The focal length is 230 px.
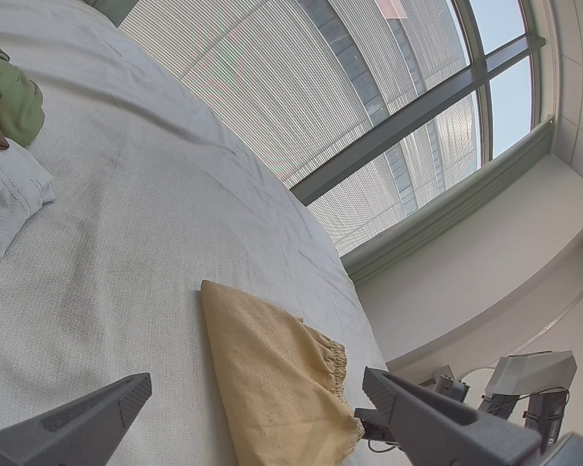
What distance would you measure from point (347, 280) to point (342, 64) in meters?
1.14

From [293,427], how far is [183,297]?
0.561 feet

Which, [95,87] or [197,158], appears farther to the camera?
[197,158]

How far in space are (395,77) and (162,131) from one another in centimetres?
136.1

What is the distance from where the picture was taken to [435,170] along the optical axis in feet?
5.36

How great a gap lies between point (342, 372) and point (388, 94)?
4.870 ft

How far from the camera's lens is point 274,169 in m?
1.34

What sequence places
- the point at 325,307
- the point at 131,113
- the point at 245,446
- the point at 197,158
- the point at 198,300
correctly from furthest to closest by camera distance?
1. the point at 325,307
2. the point at 197,158
3. the point at 131,113
4. the point at 198,300
5. the point at 245,446

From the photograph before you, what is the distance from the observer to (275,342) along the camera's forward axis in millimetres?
231

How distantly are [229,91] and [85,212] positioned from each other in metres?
1.06

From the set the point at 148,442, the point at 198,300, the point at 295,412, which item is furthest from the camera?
the point at 198,300

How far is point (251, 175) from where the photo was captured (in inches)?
29.85

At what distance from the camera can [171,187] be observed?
1.027 ft

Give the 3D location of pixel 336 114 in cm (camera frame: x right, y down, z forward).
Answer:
(26.9, -67.3, 124.2)

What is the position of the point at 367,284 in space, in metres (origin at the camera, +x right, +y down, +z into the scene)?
(0.706, 0.455, 2.046)

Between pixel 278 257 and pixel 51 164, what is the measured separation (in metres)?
0.45

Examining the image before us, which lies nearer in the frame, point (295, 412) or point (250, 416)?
point (250, 416)

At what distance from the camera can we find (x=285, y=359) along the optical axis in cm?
21.3

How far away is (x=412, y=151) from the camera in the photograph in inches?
57.92

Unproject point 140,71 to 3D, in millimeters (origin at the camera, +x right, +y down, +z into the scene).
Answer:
(-393, -468, 479)

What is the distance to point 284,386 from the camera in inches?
7.49

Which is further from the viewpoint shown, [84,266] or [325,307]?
[325,307]

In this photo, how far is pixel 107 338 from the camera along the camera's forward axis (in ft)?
0.41
